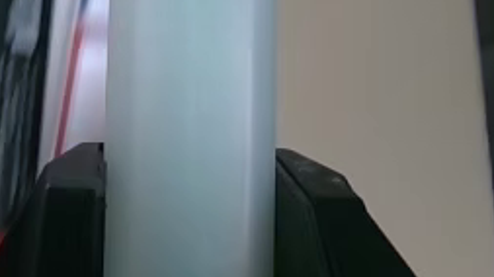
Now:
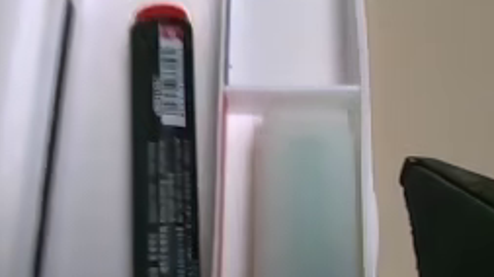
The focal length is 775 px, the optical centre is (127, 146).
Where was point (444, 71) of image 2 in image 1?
[286, 28]
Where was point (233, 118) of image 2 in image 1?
[86, 51]
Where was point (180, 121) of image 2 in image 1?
[32, 43]
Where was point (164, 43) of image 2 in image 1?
out of view
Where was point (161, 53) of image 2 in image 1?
out of view
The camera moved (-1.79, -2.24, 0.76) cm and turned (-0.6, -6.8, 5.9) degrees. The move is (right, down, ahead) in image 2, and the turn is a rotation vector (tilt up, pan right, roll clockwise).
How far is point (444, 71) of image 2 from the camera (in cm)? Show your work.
Match in image 1: (286, 28)
Lens distortion: small
With the camera's turn undone = (286, 28) rotated by (0.6, 6.8, -5.9) degrees = (371, -5)
Shift in y = -5 - 71 = -76 px
Pixels from centre = -5 - 146 = -151 px
Depth = (focal length * move down - pixels from centre * move ahead) / shift = (775 * (-2.24) - (-151) * 0.76) / (-76) = (-1736 - (-114.76)) / (-76) = -1621.24 / (-76) = 21.3 cm
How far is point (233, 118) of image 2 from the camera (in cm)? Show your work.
Match in image 1: (86, 51)
Lens distortion: small
With the camera's turn undone = (86, 51) rotated by (0.6, 6.8, -5.9) degrees = (168, 43)
Shift in y = 43 - 118 = -75 px
Pixels from centre = 43 - 146 = -103 px
Depth = (focal length * move down - pixels from centre * move ahead) / shift = (775 * (-2.24) - (-103) * 0.76) / (-75) = (-1736 - (-78.28)) / (-75) = -1657.72 / (-75) = 22.1 cm
